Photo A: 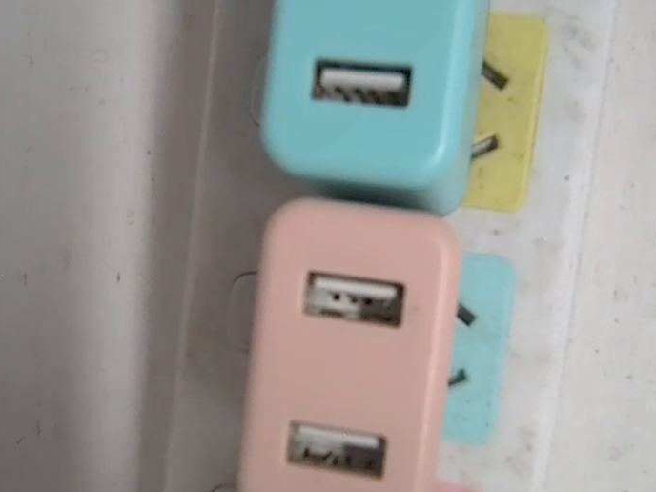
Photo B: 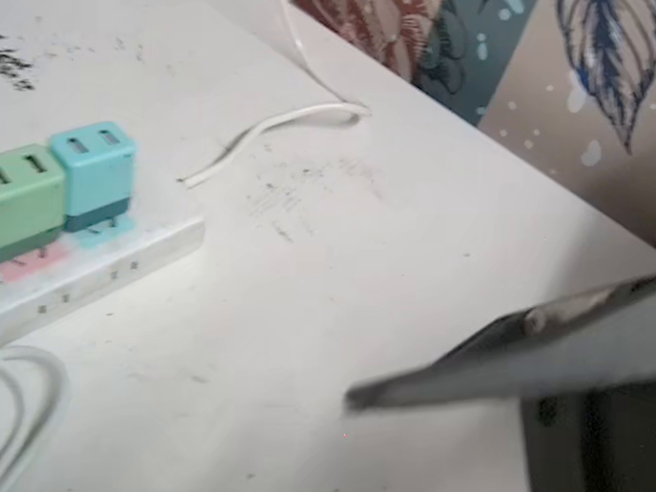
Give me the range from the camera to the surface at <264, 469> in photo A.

8.2 centimeters

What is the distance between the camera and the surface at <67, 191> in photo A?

17.4 centimeters

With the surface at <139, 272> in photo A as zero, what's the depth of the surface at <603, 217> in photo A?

-2.5 centimeters

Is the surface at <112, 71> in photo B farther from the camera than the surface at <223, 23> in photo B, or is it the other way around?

the surface at <223, 23> in photo B

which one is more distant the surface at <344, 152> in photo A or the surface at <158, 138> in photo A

the surface at <158, 138> in photo A

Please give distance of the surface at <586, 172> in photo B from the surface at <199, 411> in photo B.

47.1 centimeters

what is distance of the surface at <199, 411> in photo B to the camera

34.4 centimeters

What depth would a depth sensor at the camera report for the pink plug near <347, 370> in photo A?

8.0 centimeters

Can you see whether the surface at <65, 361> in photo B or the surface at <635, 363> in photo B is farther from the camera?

the surface at <65, 361> in photo B

